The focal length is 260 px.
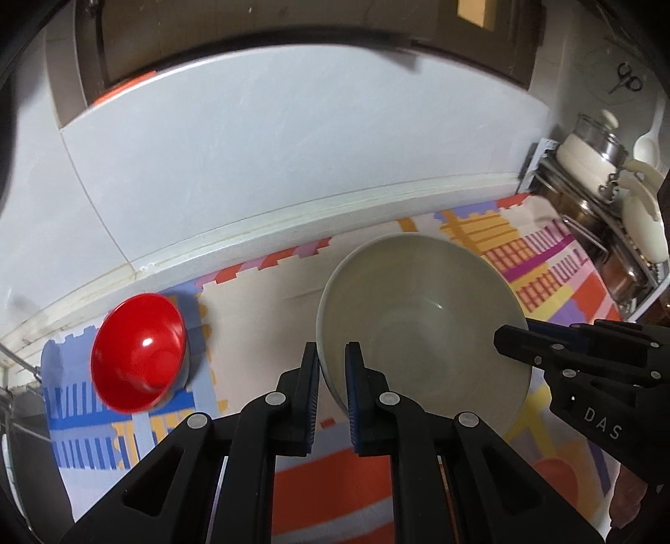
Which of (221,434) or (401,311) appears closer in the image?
(221,434)

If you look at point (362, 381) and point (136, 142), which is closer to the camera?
point (362, 381)

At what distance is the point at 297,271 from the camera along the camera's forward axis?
0.959 feet

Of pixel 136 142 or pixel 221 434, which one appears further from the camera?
pixel 136 142

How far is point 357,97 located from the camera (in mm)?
210

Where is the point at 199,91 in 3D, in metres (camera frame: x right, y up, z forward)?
(-0.111, 0.161, 0.148)

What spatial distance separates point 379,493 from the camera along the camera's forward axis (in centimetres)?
16.3

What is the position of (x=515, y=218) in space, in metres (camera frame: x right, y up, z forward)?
(0.356, 0.129, 0.395)

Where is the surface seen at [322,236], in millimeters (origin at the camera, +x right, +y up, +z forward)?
(-12, 61, 320)

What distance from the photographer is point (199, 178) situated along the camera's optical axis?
211 mm

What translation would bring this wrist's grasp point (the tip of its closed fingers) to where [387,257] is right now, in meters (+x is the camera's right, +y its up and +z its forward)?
(0.034, 0.051, 0.023)

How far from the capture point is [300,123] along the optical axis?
0.213 m

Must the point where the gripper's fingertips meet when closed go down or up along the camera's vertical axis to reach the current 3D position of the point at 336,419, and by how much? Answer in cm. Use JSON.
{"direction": "down", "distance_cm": 8.5}

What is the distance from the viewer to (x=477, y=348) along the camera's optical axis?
0.481 ft

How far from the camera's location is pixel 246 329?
25.4cm

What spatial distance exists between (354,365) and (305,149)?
0.225m

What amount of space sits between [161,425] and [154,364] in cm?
6.5

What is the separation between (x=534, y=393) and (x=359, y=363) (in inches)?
10.41

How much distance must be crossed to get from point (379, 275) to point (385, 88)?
21.1 centimetres

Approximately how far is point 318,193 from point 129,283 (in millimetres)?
257

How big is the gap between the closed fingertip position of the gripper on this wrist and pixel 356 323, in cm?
2.6

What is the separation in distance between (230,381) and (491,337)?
22.5cm

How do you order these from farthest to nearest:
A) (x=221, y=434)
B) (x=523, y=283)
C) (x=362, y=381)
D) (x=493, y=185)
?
(x=493, y=185) → (x=523, y=283) → (x=362, y=381) → (x=221, y=434)

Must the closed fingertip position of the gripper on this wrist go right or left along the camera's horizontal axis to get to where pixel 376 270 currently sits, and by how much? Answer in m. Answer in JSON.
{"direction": "right", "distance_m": 0.027}

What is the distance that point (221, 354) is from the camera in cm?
23.7

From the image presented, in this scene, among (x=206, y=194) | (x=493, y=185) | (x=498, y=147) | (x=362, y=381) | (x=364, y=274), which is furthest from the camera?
(x=493, y=185)

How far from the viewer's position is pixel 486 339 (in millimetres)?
144
